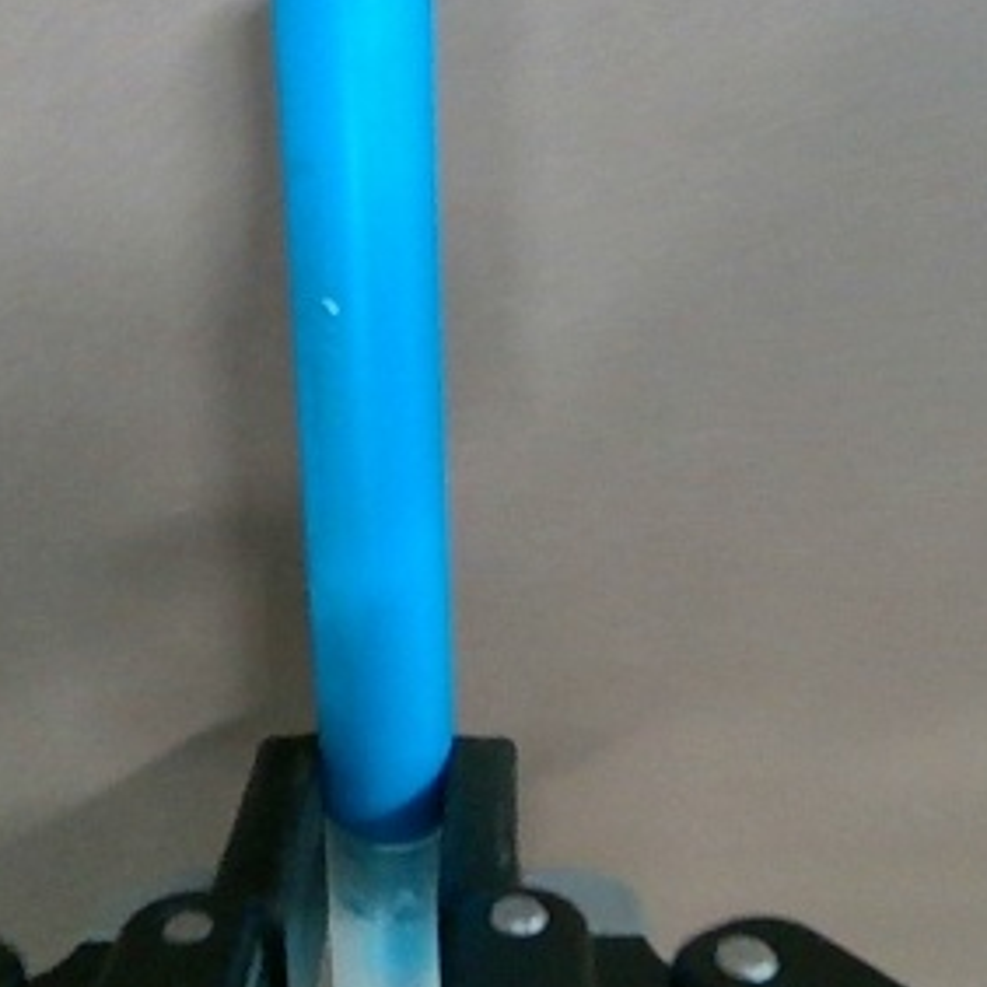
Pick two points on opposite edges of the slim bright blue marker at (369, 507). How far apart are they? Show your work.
Actual size ~ 1.4 cm
Endpoints: (306, 509), (446, 505)
Apparent size = sqrt((446 - 306)**2 + (509 - 505)**2) = 140 px
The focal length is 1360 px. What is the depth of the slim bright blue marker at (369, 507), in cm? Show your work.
Depth = focal length * actual size / apparent size = 1360 * 1.4 / 140 = 13.6 cm
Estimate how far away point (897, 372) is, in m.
0.18
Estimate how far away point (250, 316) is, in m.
0.16
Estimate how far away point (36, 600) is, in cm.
16.5
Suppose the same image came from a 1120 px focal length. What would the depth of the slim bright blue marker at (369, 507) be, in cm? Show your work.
Depth = focal length * actual size / apparent size = 1120 * 1.4 / 140 = 11.2 cm
